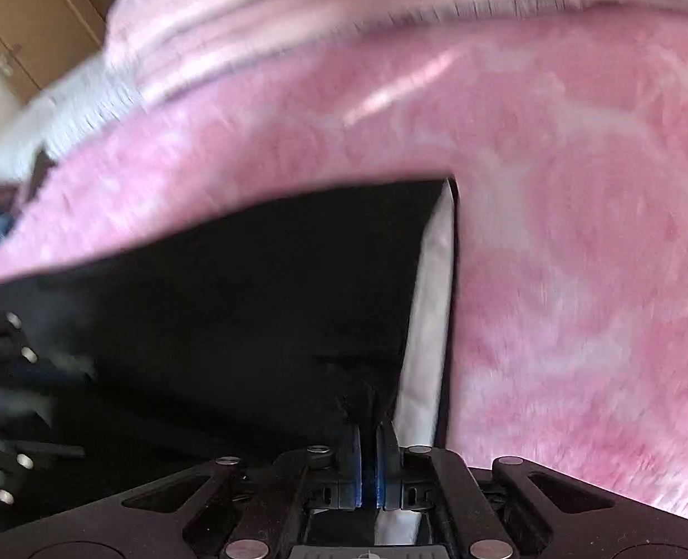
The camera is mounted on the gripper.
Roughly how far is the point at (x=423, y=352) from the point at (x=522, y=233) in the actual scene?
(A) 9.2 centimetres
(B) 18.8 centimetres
A
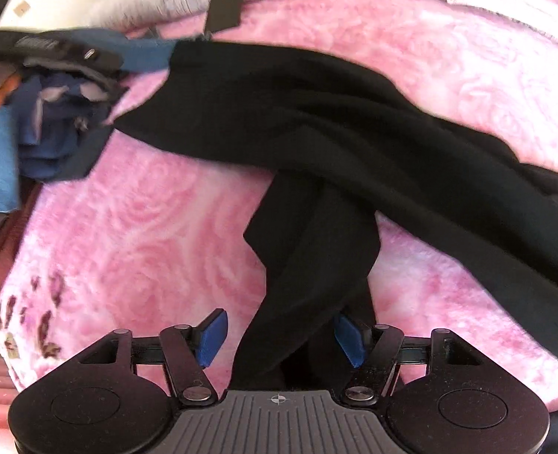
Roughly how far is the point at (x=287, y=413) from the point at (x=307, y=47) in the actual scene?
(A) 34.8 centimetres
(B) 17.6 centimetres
A
